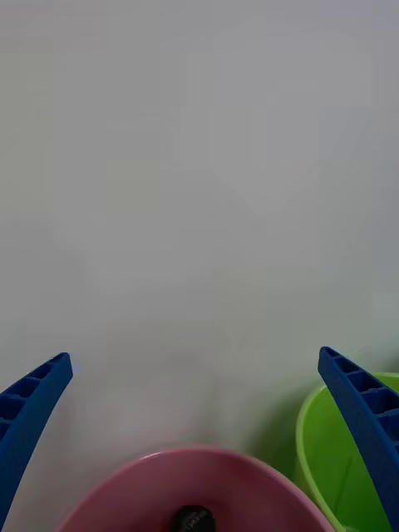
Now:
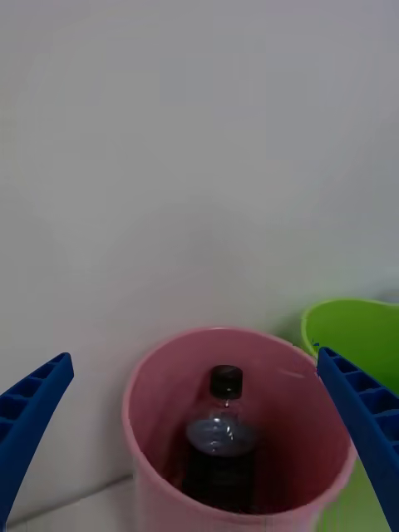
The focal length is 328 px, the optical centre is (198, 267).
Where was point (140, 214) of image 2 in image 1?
[29, 319]
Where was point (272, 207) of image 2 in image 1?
[237, 276]
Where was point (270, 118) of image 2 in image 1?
[214, 157]
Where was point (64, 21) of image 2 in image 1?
out of view
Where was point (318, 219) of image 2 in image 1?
[308, 281]
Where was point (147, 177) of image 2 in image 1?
[28, 267]
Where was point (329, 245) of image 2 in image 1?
[327, 310]
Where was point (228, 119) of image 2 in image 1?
[146, 167]
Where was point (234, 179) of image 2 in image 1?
[172, 248]
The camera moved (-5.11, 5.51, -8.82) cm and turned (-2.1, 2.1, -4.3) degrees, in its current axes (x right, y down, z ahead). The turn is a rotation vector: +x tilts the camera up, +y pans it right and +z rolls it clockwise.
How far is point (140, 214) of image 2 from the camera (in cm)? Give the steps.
Same point in image 1: (29, 319)
Lens distortion: small
With the camera's turn undone = (29, 319) rotated by (2.1, -2.1, 4.3) degrees = (11, 294)
Parallax in x = 11 - 140 = -129 px
Pixels from centre = 11 - 198 = -187 px
Depth = (focal length × move right - pixels from centre × move ahead) / parallax = (328 × (-5.11) - (-187) × (-8.82)) / (-129) = (-1676.08 - 1649.34) / (-129) = -3325.42 / (-129) = 25.8 cm
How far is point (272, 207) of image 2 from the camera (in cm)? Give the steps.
Same point in image 1: (237, 276)
Lens distortion: small
With the camera's turn undone = (237, 276) rotated by (2.1, -2.1, 4.3) degrees = (225, 266)
Parallax in y = 266 - 207 = 59 px
Pixels from centre = 266 - 267 = -1 px
Depth = (focal length × move down - pixels from centre × move ahead) / parallax = (328 × 5.51 - (-1) × (-8.82)) / 59 = (1807.28 - 8.82) / 59 = 1798.46 / 59 = 30.5 cm
